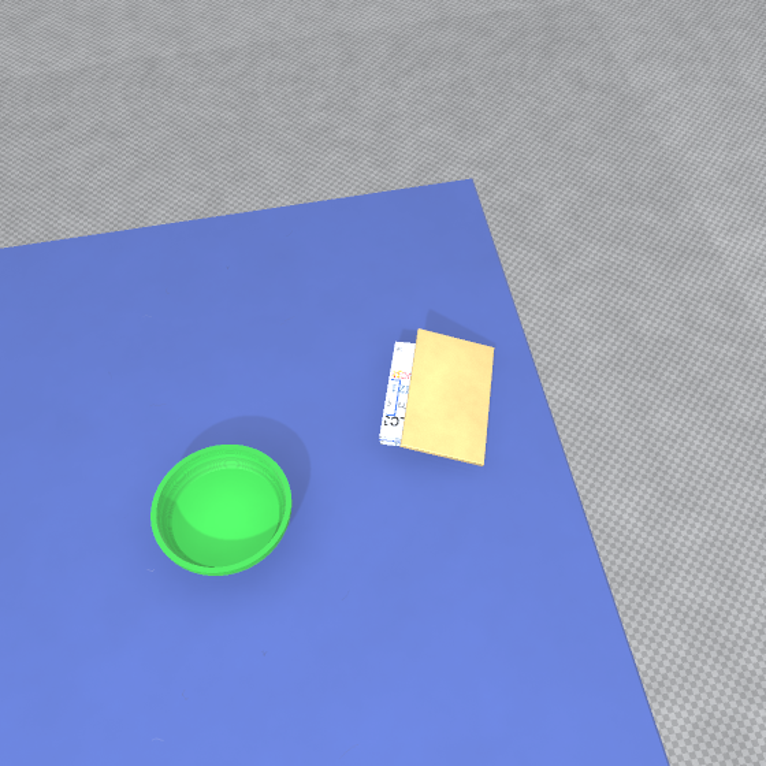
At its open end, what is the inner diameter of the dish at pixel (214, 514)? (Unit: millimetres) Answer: Around 101 mm
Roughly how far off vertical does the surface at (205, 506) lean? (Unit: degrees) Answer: Around 90°
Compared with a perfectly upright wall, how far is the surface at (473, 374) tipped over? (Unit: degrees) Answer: Around 75°
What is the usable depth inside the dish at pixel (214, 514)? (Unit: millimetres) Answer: Around 19 mm
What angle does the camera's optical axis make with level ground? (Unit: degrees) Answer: Around 56°
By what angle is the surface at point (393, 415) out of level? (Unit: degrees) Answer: Around 0°
